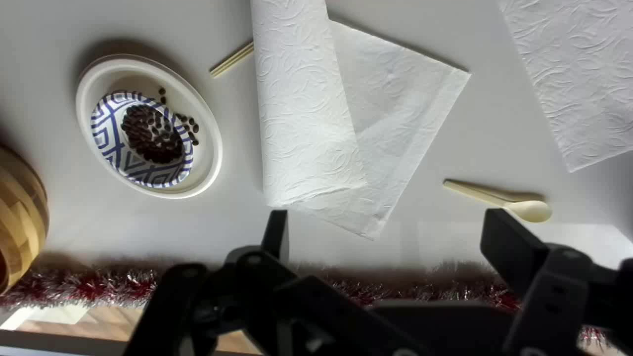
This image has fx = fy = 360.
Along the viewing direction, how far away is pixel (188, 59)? 470 mm
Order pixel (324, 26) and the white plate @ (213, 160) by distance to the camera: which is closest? pixel (324, 26)
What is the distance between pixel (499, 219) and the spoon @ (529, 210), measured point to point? 406 mm
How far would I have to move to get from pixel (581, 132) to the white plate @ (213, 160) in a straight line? 474 mm
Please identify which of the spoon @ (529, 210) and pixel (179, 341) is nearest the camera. pixel (179, 341)
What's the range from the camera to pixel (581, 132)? 428 mm
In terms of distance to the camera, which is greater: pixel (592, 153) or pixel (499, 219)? pixel (592, 153)
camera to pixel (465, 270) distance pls 579 mm
